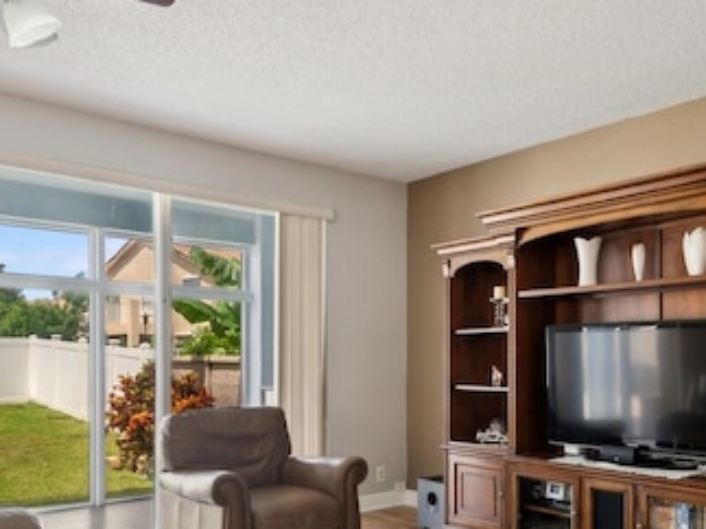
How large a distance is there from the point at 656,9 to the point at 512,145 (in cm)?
204

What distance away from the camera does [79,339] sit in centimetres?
506

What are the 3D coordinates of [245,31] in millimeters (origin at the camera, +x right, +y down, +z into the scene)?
(-483, -1069, 3499)

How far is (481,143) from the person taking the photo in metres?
5.09

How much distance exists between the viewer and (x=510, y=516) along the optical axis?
13.1 ft

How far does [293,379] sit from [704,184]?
3183 mm

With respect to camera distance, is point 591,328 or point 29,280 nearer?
point 591,328

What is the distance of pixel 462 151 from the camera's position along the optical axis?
531 cm

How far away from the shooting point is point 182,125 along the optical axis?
16.1ft

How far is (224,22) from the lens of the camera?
3417mm

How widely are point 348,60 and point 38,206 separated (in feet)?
7.92

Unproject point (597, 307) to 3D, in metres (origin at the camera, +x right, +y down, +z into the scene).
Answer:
(1.54, 0.27, 4.31)

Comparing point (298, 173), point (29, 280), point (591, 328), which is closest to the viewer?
point (591, 328)

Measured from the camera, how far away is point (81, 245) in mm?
5040

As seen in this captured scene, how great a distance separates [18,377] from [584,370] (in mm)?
3722

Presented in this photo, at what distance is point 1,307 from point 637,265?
3.97 metres

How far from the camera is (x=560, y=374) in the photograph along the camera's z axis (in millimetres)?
4042

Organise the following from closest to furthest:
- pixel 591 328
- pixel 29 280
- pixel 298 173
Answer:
1. pixel 591 328
2. pixel 29 280
3. pixel 298 173

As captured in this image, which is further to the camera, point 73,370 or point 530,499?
point 73,370

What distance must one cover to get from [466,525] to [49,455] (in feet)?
10.2

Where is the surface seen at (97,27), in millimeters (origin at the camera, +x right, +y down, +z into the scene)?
(-1161, -1073, 3523)

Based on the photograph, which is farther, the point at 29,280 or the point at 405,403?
the point at 405,403

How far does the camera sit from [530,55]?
3628mm
